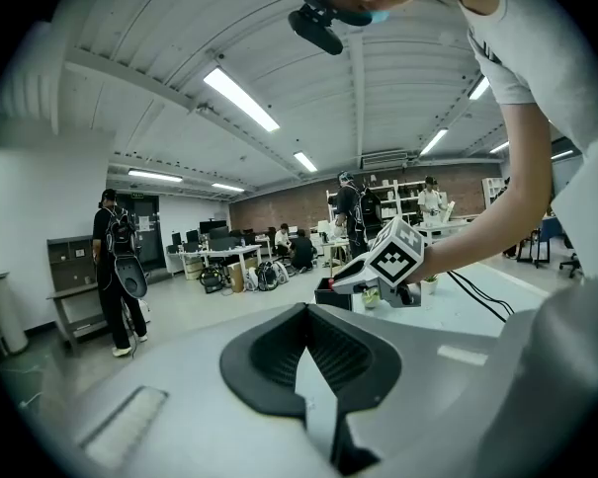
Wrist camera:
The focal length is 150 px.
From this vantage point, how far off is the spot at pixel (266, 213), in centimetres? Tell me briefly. Along the camera's viewing axis, the spot at pixel (266, 213) is 491.2 centimetres out.
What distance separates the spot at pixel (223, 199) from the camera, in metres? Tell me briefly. Looking through the camera, the spot at pixel (223, 199) is about 4.786 metres away.
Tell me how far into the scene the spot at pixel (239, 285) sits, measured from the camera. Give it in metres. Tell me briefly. Seen from the camera, the spot at pixel (239, 285) lies at a depth of 2.555 metres.
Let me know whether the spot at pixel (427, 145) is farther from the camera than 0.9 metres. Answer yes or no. yes
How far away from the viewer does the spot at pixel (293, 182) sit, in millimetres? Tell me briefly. Measured from the camera, the spot at pixel (293, 182) is 4580 millimetres away.
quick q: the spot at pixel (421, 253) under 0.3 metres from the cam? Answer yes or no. yes
